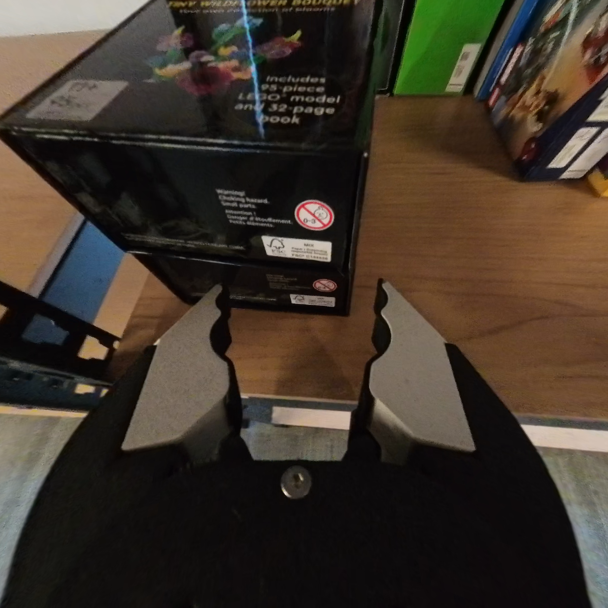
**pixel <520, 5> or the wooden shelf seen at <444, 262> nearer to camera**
the wooden shelf seen at <444, 262>

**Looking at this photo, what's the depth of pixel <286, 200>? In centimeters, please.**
8 centimeters

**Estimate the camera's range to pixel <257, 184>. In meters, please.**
0.08 meters

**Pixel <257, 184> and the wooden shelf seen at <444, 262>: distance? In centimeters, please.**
15 centimeters

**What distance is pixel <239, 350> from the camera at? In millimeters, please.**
162 millimeters

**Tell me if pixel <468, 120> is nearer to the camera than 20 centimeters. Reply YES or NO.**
NO

